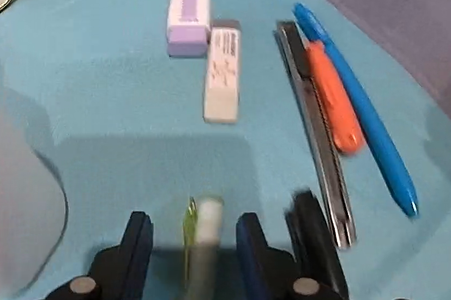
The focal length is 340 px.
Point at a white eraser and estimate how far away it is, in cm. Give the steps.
Position in the image: (222, 77)
Edge pixels: (206, 73), (239, 75)
Apparent span = sqrt((239 - 206)**2 + (75 - 73)**2) = 33 px
True span ~ 1.6 cm
Distance = focal length * true span / apparent span = 340 * 1.6 / 33 = 16.5 cm
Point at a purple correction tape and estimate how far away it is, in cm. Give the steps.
Position in the image: (190, 17)
Edge pixels: (168, 12), (210, 12)
Apparent span = 210 - 168 = 42 px
True span ~ 2.3 cm
Distance = focal length * true span / apparent span = 340 * 2.3 / 42 = 18.6 cm
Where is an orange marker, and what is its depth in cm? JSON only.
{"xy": [331, 99], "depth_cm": 14.6}
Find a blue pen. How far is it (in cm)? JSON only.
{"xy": [364, 104], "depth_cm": 14.9}
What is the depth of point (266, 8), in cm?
19.9
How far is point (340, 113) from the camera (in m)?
0.14
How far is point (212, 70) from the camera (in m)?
0.16
